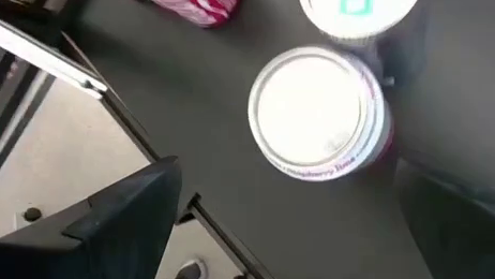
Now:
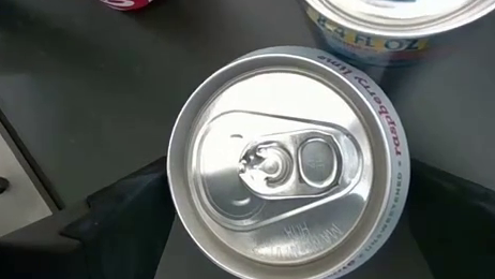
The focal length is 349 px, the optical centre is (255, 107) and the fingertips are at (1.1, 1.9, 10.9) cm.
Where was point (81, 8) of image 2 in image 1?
[177, 29]
